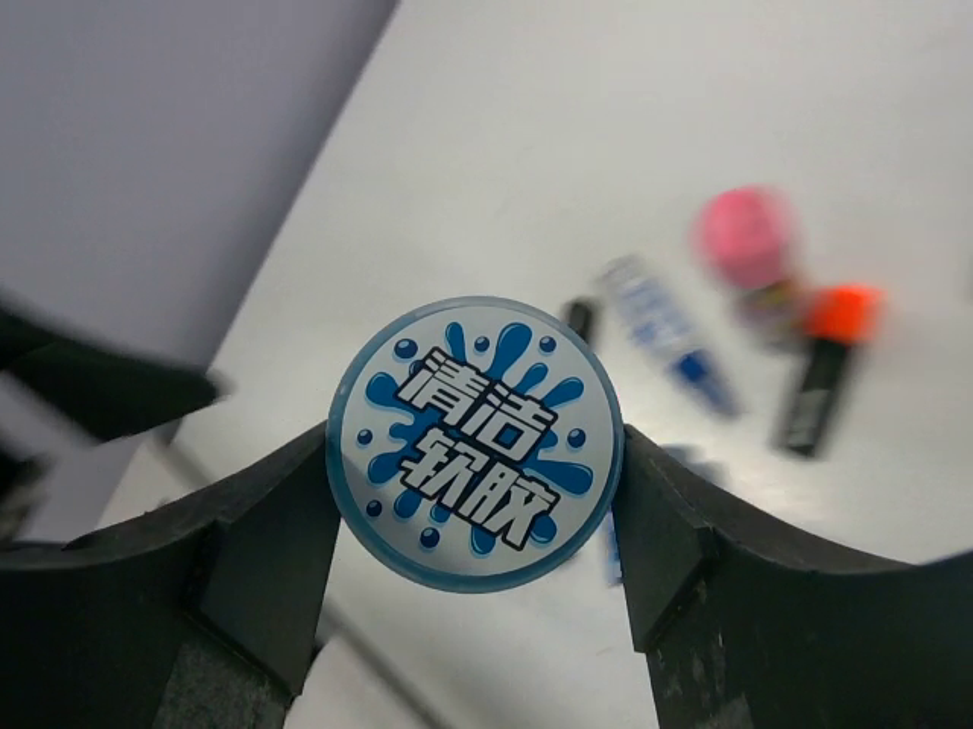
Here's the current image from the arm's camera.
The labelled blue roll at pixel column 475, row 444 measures 6.0 cm across.
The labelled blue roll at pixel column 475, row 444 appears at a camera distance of 12.0 cm.
